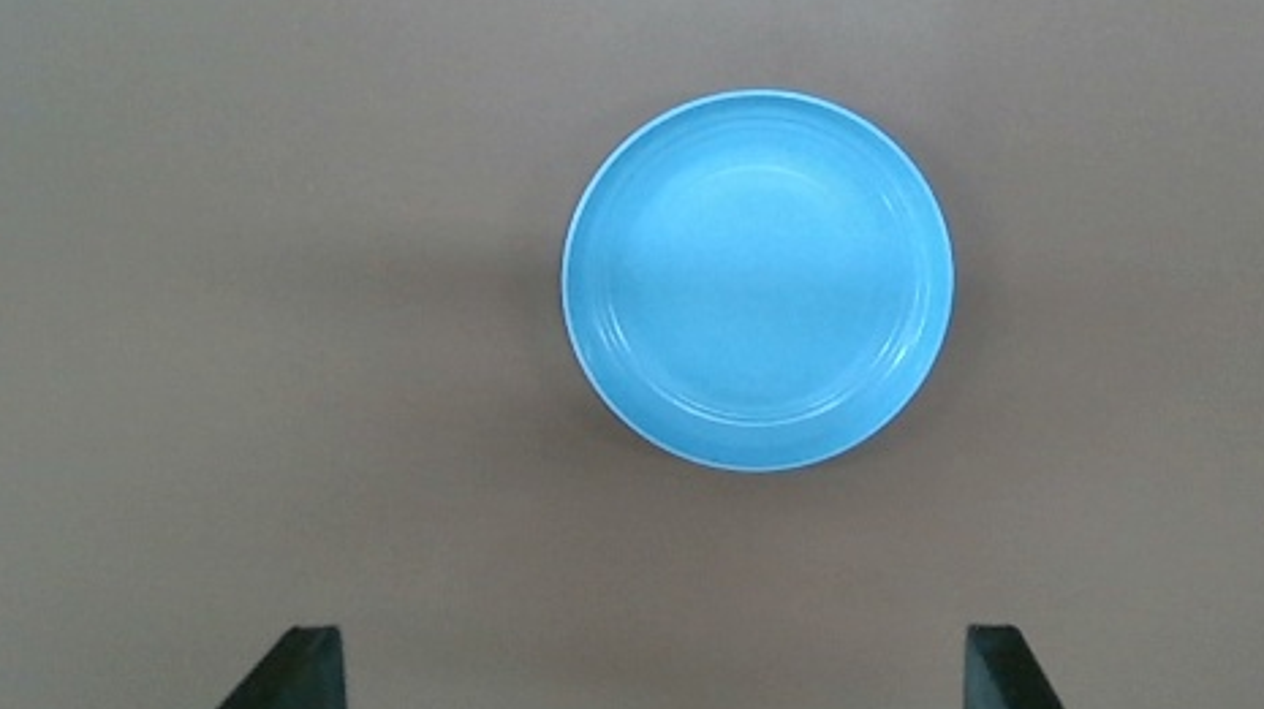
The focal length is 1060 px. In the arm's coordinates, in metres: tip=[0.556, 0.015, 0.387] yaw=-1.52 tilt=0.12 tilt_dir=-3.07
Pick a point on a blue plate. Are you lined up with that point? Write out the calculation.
Blue plate: pixel (759, 278)
Where the gripper would land: (700, 215)
Offset right in the picture ≈ 0.030 m
Offset up in the picture ≈ -0.034 m
Picture right, in the arm's axes = (cos(yaw), sin(yaw)) = (cos(-1.52), sin(-1.52)) = (0.051, -0.999)
Picture up, in the arm's axes = (-sin(yaw), cos(yaw)) = (0.999, 0.051)
Move = offset right × picture right + offset up × picture up = 0.030 × (0.051, -0.999) + (-0.034) × (0.999, 0.051) = (-0.032, -0.032) m
Goal = tip + move = (0.556, 0.015) + (-0.032, -0.032) = (0.524, -0.017) m
Distance to move = √((-0.032)² + (-0.032)²) = 0.045 m
Lined up (within 0.02 m)? 0.045 ≥ 0.02, so no
